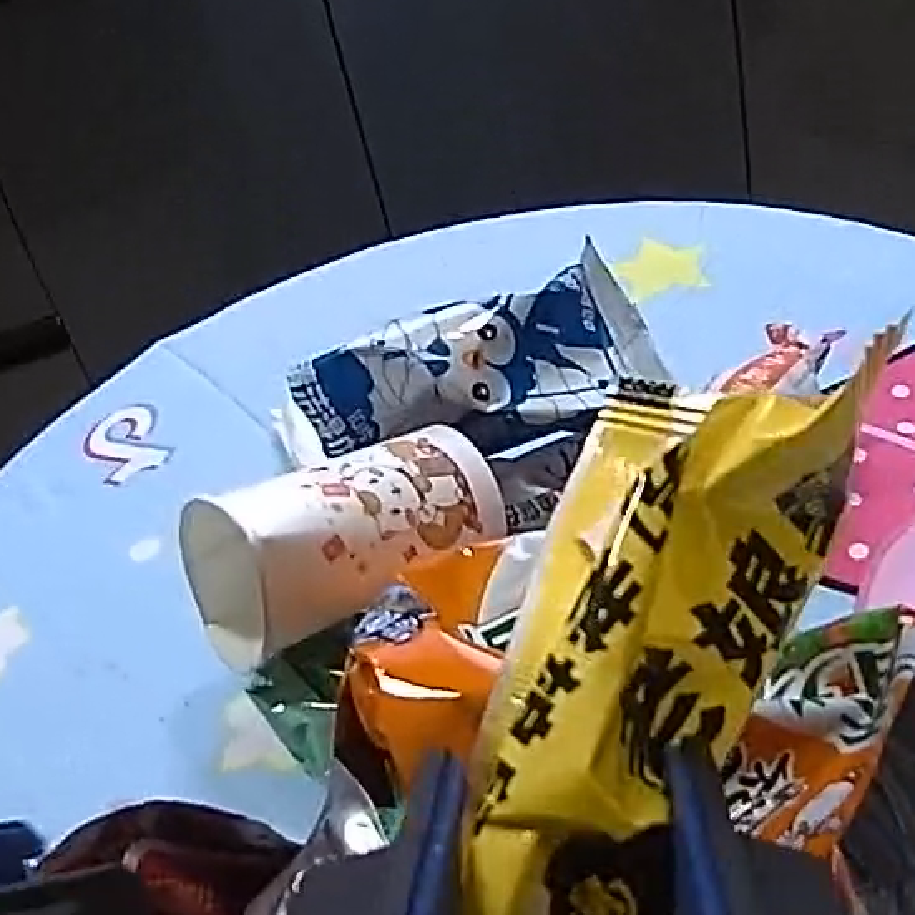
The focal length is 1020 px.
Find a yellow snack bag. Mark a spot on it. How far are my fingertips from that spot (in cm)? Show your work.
Where the fingertips would meet: pixel (578, 797), depth ≈ 12.9 cm
Yellow snack bag: pixel (668, 608), depth ≈ 11.8 cm
Forward = object depth − fingertip depth = 11.8 − 12.9 = -1.1 cm
Right of the fingertips ≈ 1.0 cm
Down from the fingertips ≈ -2.6 cm
Distance = √(forward² + right² + down²) = √((-1.1)² + 1.0² + (-2.6)²) = 3.0 cm
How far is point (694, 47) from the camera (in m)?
0.823
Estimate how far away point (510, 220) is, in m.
0.506
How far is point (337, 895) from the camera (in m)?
0.091
